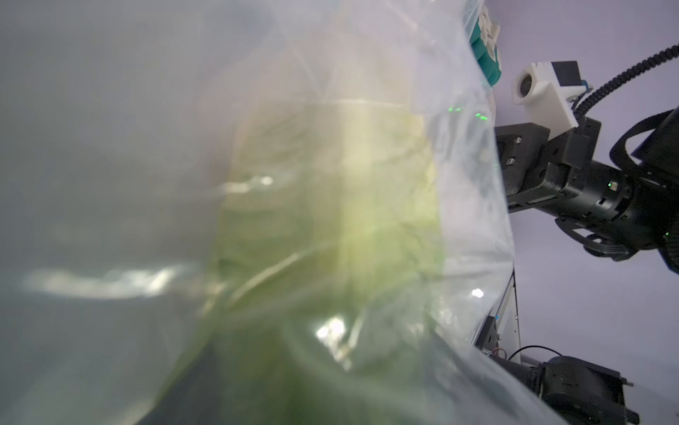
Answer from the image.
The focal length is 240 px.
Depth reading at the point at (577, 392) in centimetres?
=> It's roughly 27.3 cm from the lens.
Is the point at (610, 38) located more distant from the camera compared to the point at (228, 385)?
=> yep
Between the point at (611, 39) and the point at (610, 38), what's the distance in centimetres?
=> 0.2 cm or so.
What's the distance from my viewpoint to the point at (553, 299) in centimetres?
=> I'd say 55.9 cm.
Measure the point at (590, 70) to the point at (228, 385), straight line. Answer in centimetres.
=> Approximately 65.0 cm.
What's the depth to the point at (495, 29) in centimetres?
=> Close to 43.4 cm.
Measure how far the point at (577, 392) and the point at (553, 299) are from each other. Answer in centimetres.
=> It comes to 37.0 cm.
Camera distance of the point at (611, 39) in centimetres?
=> That's 38.8 cm.
